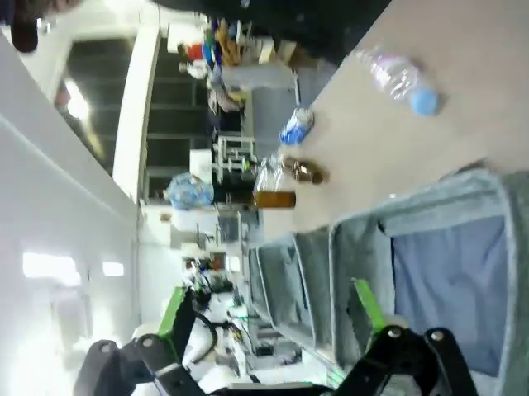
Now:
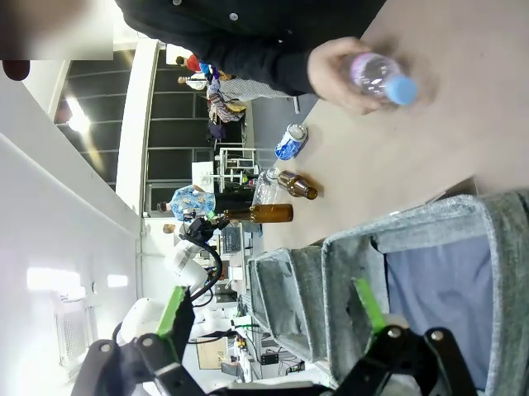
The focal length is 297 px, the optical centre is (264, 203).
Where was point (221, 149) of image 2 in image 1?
[220, 139]
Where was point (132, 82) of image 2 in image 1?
[132, 69]
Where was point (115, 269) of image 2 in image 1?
[111, 257]
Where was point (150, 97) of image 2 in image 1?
[150, 85]
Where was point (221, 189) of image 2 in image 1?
[220, 179]
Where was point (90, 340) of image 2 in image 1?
[85, 328]
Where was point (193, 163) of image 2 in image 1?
[192, 152]
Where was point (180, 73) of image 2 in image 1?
[181, 61]
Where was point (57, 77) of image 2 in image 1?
[57, 64]
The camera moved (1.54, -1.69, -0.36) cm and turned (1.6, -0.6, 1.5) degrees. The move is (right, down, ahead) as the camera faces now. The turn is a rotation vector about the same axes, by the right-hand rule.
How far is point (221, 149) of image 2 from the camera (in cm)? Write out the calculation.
Same point in image 1: (220, 139)
Lens distortion: small
With the camera's turn undone = (220, 139) rotated by (-1.6, 0.6, -1.5) degrees = (222, 149)
Parallax in x = 222 - 221 = 1 px, too small to triangulate
Depth by eye ~ 544.8 cm
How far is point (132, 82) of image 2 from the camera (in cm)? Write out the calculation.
Same point in image 1: (132, 69)
Lens distortion: too large to triangulate
Depth by eye ~ 564.1 cm
